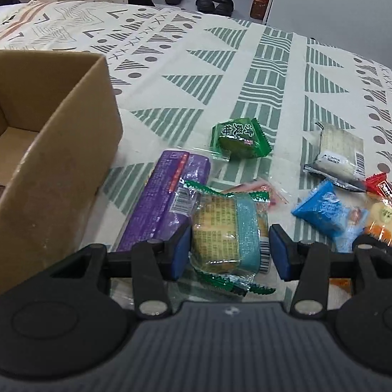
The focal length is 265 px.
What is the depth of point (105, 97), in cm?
16.0
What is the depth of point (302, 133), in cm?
27.8
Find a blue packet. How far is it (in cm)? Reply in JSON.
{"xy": [323, 210], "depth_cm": 19.6}
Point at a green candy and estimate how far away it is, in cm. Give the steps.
Position in the image: (239, 139)
Edge pixels: (239, 118), (241, 159)
Size in pixels = sqrt((241 - 239)^2 + (159 - 118)^2) = 41 px
Actual size ≈ 3.7 cm
Distance = focal length * actual size / size in pixels = 265 * 3.7 / 41 = 23.9 cm
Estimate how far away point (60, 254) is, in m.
0.13
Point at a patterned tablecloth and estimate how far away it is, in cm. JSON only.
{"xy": [270, 71], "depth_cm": 35.0}
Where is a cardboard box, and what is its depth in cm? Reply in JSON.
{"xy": [56, 150], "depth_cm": 11.5}
